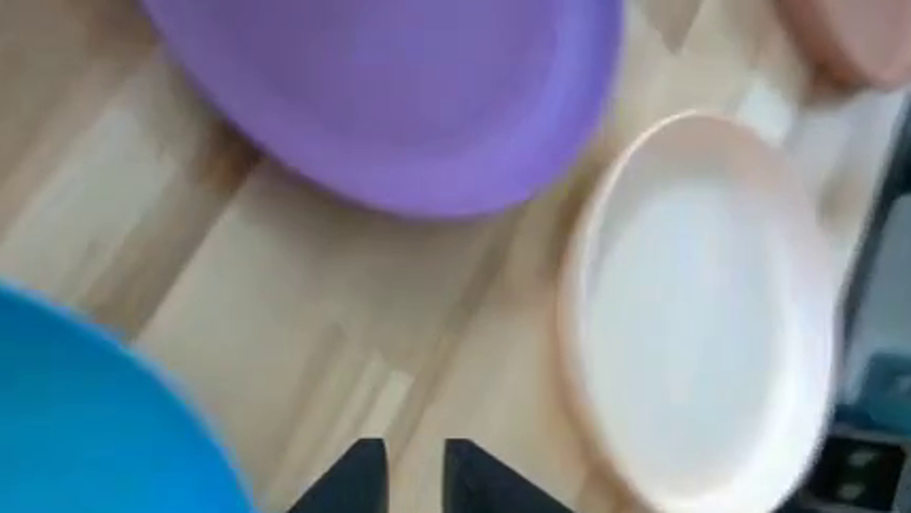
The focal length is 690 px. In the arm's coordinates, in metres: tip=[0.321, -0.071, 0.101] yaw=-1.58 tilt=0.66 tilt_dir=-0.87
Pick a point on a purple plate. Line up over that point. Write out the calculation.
Purple plate: pixel (413, 75)
Going straight down, the gripper lands at: (238, 441)
Offset right in the picture ~ 0.072 m
Offset up in the picture ~ 0.125 m
Picture right, in the arm's axes = (cos(yaw), sin(yaw)) = (cos(-1.58), sin(-1.58)) = (-0.009, -1.000)
Picture up, in the arm's axes = (-sin(yaw), cos(yaw)) = (1.000, -0.009)
Move = offset right * picture right + offset up * picture up = 0.072 * (-0.009, -1.000) + 0.125 * (1.000, -0.009) = (0.124, -0.073) m
New position = tip + move = (0.321, -0.071) + (0.124, -0.073) = (0.445, -0.144) m
Distance to move = sqrt(0.124**2 + (-0.073)**2) = 0.144 m
Lined up already (within 0.02 m)? 0.144 >= 0.02, so no
